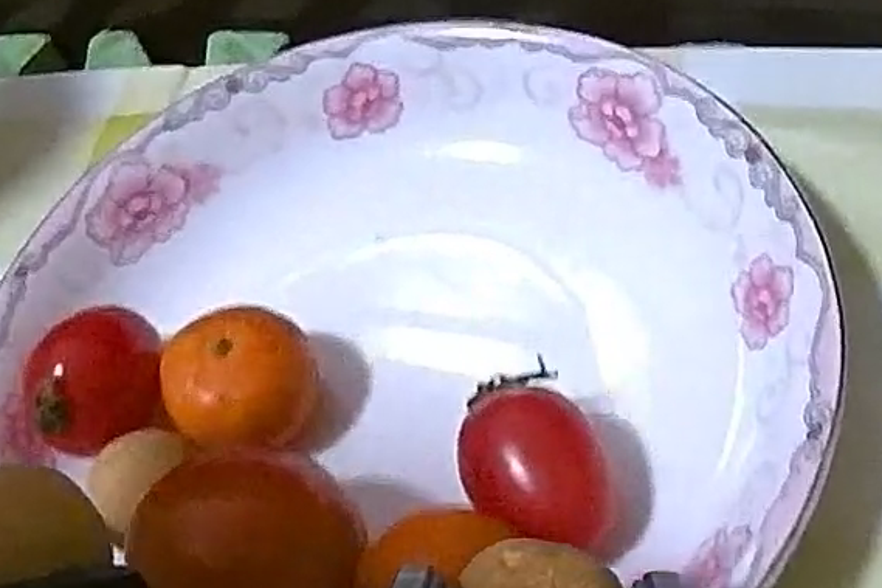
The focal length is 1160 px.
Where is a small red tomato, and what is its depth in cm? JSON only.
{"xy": [86, 376], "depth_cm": 22.5}
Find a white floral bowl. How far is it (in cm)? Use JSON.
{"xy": [464, 200], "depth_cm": 27.2}
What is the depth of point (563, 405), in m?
0.212
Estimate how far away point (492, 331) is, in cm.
25.3
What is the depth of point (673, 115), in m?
0.250
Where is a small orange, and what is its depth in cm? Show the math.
Pixel: (241, 382)
Opposite edges: (162, 379), (317, 375)
Size in the image = √((317 − 162)² + (379 − 375)²) = 155 px
Physical size ≈ 3.3 cm
Depth = focal length × physical size / size in the image = 1160 × 3.3 / 155 = 24.7 cm
